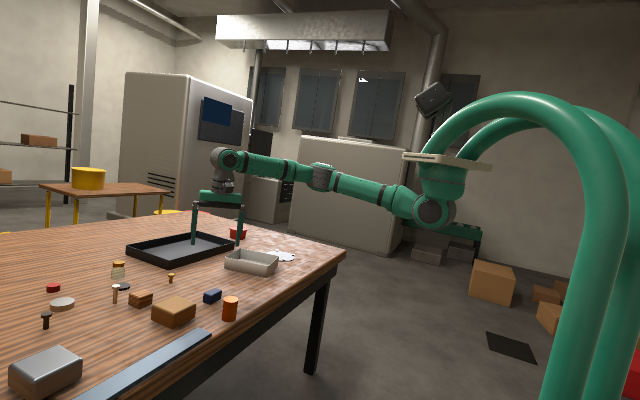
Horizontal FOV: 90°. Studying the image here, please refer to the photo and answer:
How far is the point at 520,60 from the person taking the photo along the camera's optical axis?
5446 mm

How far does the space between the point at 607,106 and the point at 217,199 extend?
21.263ft

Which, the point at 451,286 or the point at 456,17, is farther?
the point at 456,17

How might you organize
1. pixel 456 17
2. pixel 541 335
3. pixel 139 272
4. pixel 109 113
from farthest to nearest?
pixel 109 113 → pixel 456 17 → pixel 541 335 → pixel 139 272

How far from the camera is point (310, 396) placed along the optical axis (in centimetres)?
183.8

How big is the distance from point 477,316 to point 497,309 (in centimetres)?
44.4

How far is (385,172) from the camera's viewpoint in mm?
4822

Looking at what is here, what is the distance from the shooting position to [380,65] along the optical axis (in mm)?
6360

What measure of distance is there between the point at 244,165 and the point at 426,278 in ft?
12.45

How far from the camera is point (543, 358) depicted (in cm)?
265.5

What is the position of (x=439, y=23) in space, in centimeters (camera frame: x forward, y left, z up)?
(533.0, -199.6, 294.8)

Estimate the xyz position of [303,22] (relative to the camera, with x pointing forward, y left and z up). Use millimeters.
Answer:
(5871, 304, 3266)

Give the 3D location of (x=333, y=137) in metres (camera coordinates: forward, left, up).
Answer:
(6.835, -0.289, 1.339)

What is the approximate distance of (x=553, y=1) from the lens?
16.887 feet

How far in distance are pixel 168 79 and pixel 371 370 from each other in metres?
4.10

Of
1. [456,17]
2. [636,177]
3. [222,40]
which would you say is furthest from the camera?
[222,40]

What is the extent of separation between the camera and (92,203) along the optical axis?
5518 millimetres

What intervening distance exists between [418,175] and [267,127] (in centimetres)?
678.6

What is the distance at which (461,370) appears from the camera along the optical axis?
2.31m

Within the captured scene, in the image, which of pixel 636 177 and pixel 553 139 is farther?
pixel 553 139

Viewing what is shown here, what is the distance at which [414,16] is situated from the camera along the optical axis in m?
5.23

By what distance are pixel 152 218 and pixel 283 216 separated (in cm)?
422.3
